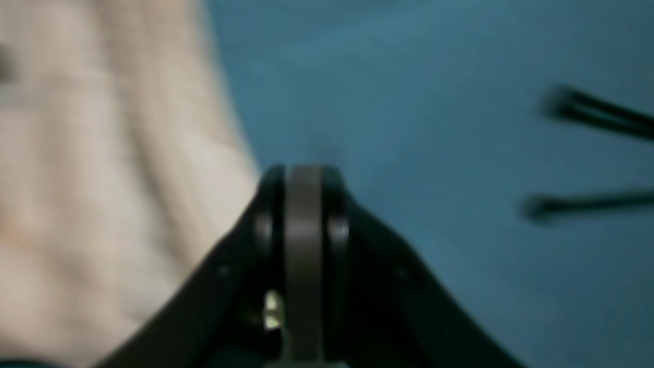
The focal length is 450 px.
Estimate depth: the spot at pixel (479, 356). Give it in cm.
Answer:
Roughly 6.2 centimeters from the viewpoint.
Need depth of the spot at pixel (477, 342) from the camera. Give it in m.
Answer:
About 0.064 meters.
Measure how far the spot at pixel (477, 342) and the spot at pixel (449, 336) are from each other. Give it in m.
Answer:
~0.004 meters
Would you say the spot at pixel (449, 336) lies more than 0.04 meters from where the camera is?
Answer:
Yes
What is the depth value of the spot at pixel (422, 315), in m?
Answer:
Its depth is about 0.070 meters.
